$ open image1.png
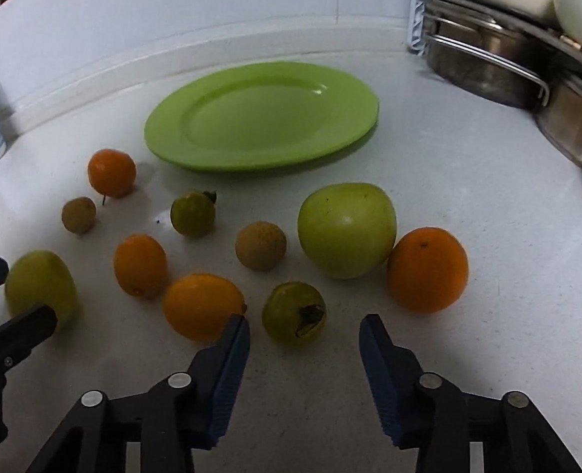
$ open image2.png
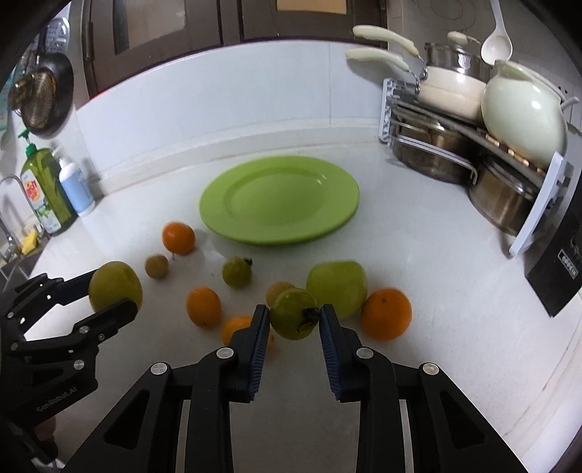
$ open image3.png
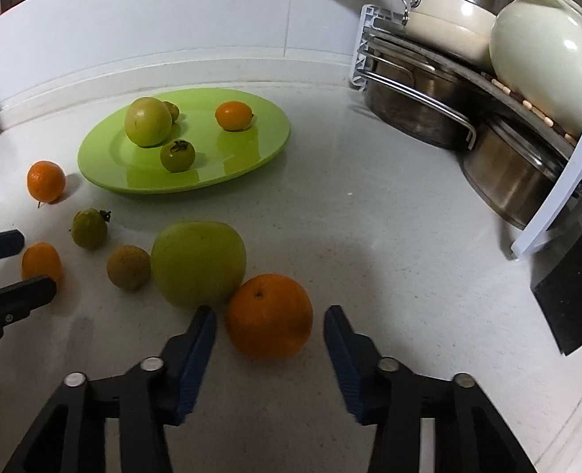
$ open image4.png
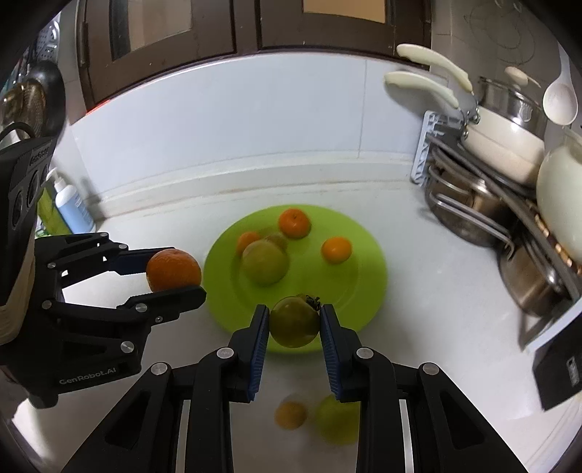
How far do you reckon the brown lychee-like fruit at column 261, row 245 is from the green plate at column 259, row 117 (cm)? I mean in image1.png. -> 16.8 centimetres
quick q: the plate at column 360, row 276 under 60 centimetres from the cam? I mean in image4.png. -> yep
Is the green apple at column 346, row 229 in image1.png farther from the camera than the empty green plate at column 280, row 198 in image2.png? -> nope
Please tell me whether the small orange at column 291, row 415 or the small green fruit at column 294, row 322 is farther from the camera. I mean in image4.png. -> the small orange
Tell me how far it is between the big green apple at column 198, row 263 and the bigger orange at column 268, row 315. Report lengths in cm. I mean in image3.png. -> 3.8 centimetres
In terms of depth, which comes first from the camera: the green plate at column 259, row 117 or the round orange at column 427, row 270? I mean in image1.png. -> the round orange
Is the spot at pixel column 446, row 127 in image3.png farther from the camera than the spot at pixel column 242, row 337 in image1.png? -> yep
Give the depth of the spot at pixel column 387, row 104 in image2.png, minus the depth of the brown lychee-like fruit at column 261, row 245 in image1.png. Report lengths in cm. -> 23.4 centimetres
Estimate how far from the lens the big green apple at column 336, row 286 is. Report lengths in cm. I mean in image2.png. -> 15.8 centimetres
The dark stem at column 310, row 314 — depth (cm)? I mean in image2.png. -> 11.6 centimetres
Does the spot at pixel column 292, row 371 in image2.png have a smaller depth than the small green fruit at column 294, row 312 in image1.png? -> nope
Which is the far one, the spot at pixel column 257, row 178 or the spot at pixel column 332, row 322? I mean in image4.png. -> the spot at pixel column 257, row 178
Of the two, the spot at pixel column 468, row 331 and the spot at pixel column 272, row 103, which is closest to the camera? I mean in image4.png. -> the spot at pixel column 468, row 331
